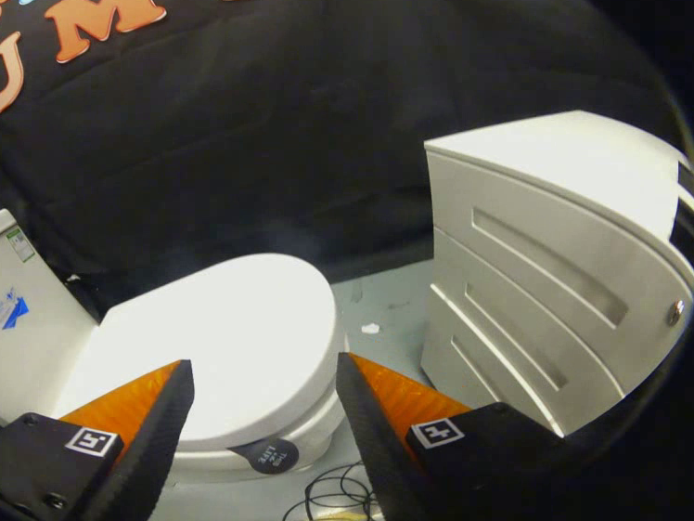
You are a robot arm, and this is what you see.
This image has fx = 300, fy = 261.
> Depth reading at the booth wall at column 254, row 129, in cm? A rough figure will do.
The camera is 81 centimetres from the booth wall at column 254, row 129.
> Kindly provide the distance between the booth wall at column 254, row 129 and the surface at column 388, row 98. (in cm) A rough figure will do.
I get 46 centimetres.
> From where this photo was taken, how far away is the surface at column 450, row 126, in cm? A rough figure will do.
Approximately 98 centimetres.
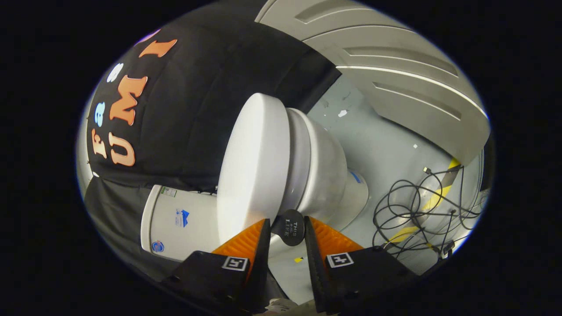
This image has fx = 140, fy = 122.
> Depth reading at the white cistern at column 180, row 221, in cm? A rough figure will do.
The camera is 36 centimetres from the white cistern at column 180, row 221.
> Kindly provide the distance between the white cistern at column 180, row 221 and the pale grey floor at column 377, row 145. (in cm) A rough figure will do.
I get 70 centimetres.
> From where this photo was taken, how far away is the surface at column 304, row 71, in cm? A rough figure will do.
Approximately 64 centimetres.
